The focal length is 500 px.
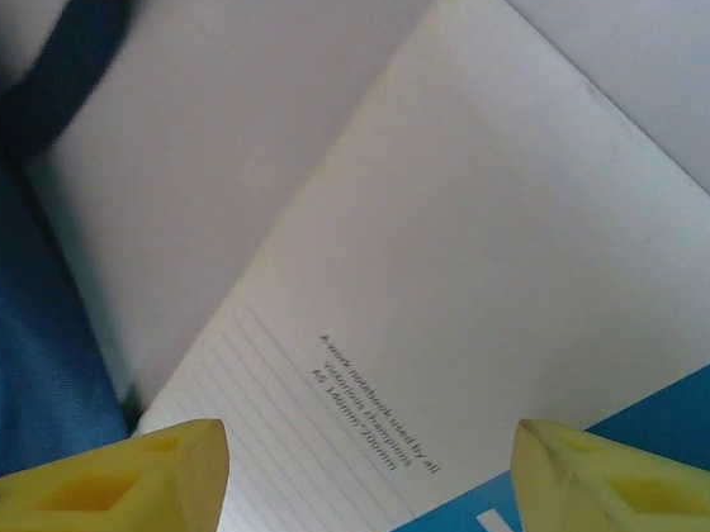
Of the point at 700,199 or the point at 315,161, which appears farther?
the point at 315,161

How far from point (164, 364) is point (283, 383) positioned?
5.7 centimetres

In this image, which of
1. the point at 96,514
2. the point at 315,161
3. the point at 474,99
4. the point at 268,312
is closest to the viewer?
the point at 96,514

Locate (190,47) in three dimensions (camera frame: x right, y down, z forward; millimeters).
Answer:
(-42, -57, 128)

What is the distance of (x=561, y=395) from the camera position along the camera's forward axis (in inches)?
3.76

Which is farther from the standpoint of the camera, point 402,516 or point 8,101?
point 8,101

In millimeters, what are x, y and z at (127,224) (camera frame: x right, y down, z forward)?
(-75, -14, 165)

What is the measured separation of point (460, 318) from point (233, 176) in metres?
0.070

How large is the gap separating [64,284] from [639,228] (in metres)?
0.169

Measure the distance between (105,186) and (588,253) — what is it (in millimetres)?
150

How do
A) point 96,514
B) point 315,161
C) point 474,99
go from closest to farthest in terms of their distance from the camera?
point 96,514 → point 474,99 → point 315,161

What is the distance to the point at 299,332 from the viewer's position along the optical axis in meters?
0.132

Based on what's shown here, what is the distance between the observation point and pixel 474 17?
8.7cm

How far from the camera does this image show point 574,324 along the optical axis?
0.091 meters

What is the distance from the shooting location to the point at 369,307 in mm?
117

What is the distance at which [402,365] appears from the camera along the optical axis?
0.379 ft

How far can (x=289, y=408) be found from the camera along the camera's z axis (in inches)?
5.60

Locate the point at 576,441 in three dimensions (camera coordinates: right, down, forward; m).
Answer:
(0.036, 0.029, 0.081)

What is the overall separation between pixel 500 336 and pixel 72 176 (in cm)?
15.8

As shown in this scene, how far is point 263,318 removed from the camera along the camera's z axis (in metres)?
0.139

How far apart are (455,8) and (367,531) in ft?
0.427

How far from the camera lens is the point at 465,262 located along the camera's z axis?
3.94 inches

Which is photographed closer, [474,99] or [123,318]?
[474,99]
